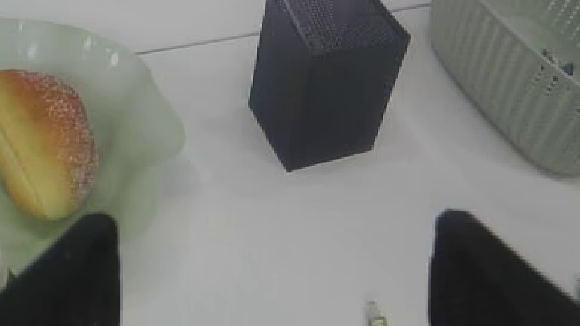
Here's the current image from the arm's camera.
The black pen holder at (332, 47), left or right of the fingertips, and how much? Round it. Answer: 4 centimeters right
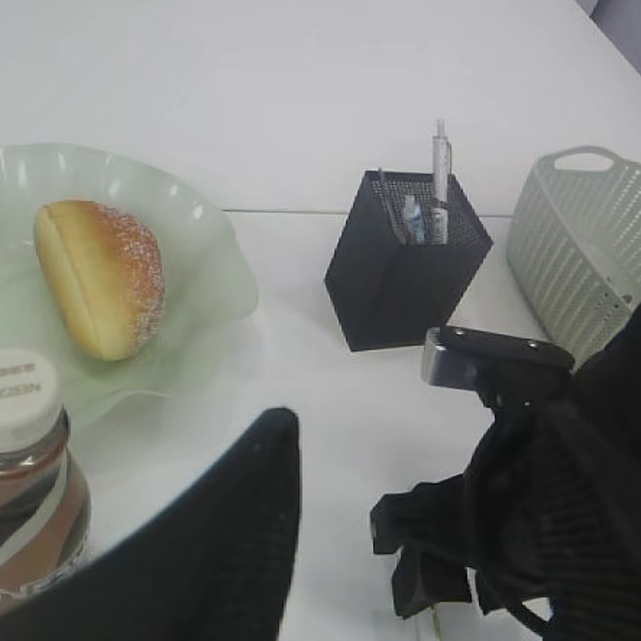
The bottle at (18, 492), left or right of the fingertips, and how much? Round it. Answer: 14 centimeters left
